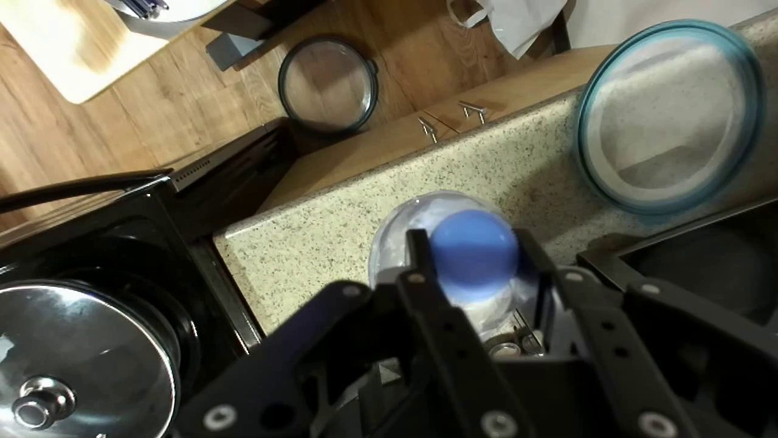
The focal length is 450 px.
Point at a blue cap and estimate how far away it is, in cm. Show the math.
Location: (474, 242)
Endpoints: (467, 209), (485, 298)
Size in pixels = √((485 - 467)² + (298 - 209)²) = 91 px
Real size ≈ 3.3 cm
Distance = focal length × real size / size in pixels = 450 × 3.3 / 91 = 16.3 cm
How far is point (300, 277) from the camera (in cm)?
64.7
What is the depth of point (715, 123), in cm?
61.3
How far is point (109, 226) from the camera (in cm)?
55.0
